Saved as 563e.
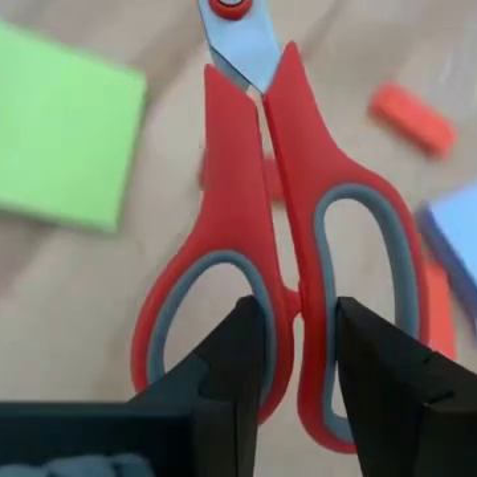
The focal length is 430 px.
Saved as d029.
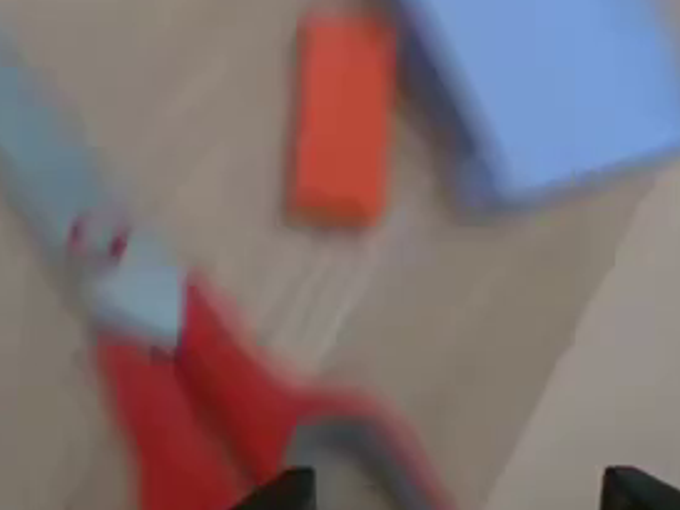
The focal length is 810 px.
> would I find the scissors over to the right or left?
left
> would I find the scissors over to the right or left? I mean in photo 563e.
right
